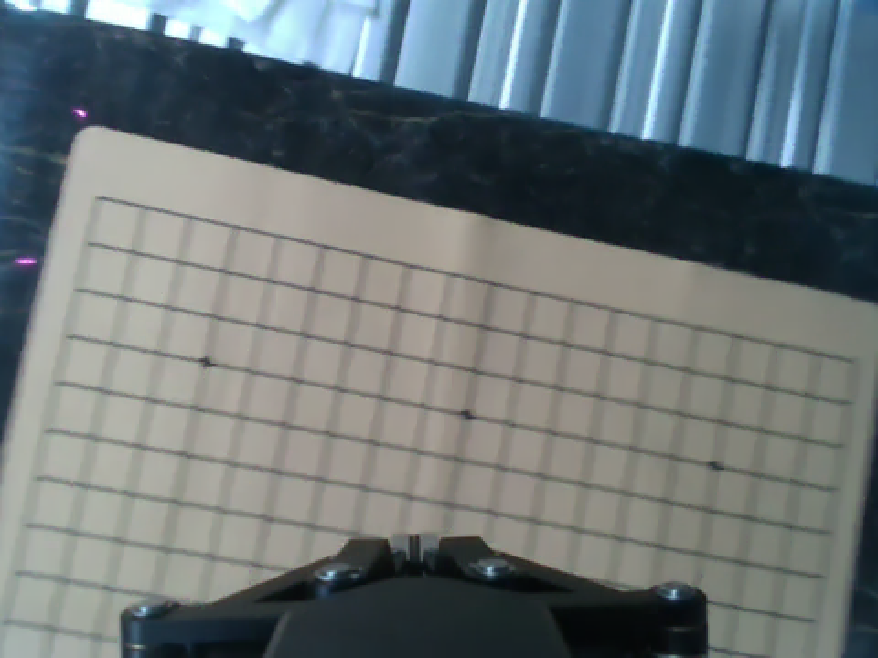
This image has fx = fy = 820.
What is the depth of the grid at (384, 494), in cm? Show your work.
True size ≈ 41.2 cm
Endpoints: (44, 424), (822, 585)
Size in pixels = sqrt((822 - 44)^2 + (585 - 424)^2) = 794 px
Distance from the camera = focal length * true size / size in pixels = 820 * 41.2 / 794 = 42.5 cm
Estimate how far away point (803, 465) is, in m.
0.448
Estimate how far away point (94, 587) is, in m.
0.409
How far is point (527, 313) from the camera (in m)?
0.437
